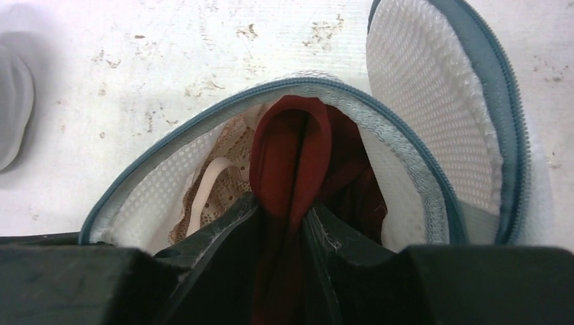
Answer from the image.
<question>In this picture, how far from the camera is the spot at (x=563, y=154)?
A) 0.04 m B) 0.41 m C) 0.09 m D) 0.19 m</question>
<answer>D)</answer>
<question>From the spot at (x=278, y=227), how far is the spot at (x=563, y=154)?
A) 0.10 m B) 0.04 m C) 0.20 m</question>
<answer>C)</answer>
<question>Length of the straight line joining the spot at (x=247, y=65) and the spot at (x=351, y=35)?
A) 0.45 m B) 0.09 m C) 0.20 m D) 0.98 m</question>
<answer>B)</answer>
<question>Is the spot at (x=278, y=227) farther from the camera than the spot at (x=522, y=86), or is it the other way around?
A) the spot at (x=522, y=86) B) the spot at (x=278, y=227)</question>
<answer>A)</answer>
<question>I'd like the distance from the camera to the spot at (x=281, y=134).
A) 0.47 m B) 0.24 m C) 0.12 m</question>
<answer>C)</answer>
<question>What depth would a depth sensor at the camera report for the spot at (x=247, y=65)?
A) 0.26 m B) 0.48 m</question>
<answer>A)</answer>
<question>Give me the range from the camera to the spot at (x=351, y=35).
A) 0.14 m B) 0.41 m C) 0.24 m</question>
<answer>C)</answer>
